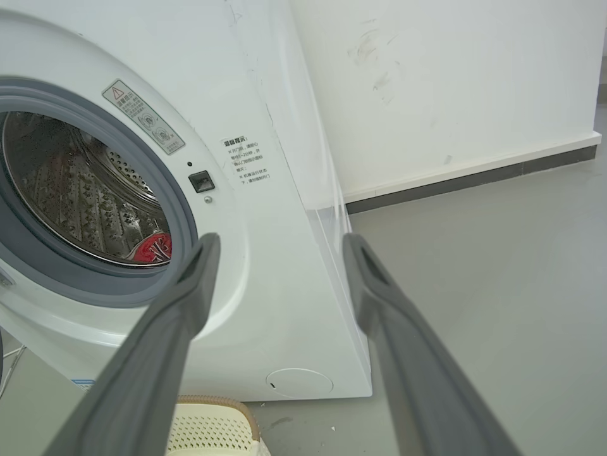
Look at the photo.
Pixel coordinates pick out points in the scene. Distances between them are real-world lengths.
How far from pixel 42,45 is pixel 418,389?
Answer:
The straight-line distance between pixel 418,389 and pixel 42,45 is 370 mm.
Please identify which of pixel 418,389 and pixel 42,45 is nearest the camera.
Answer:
The nearer to the camera, of pixel 418,389 and pixel 42,45, is pixel 418,389.
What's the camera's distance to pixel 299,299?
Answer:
Pixel 299,299 sits 404 mm from the camera.
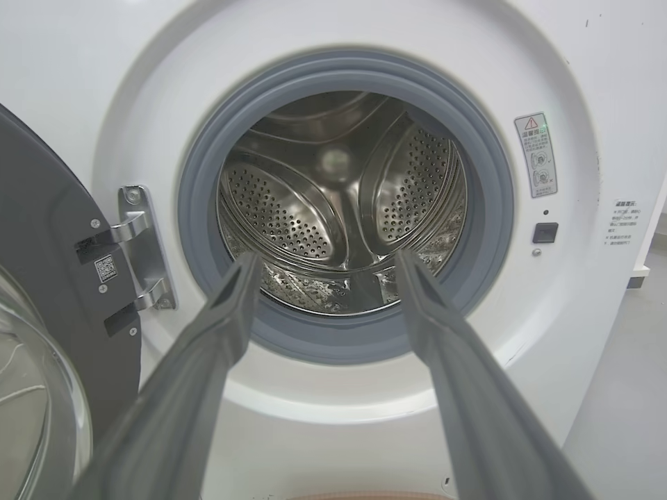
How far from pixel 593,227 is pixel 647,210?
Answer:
The straight-line distance between pixel 647,210 and pixel 593,227 is 54 mm.
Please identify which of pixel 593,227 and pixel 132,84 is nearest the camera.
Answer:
The nearer to the camera, of pixel 593,227 and pixel 132,84, is pixel 132,84.
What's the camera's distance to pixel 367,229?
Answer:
Pixel 367,229 sits 773 mm from the camera.
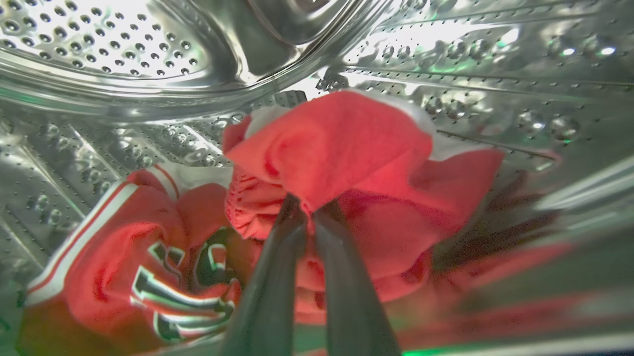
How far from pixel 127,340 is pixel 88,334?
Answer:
The straight-line distance between pixel 88,334 and pixel 127,340 is 20 mm.
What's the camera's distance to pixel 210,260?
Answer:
Pixel 210,260 sits 146 mm from the camera.
